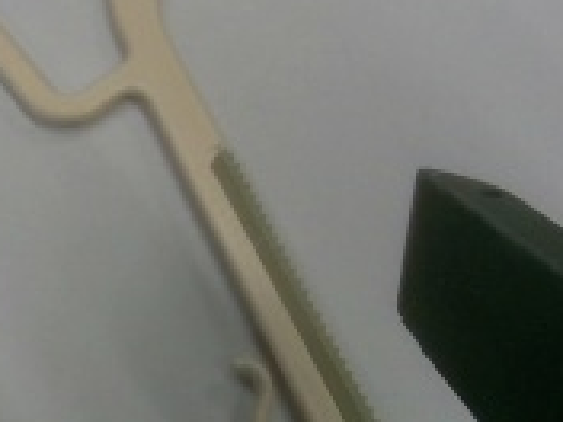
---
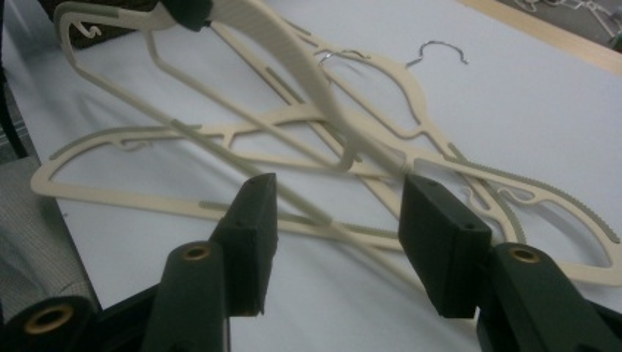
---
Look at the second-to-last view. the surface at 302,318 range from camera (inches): 5.7
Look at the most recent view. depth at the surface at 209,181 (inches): 9.8
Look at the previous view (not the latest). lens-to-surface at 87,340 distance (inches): 5.4
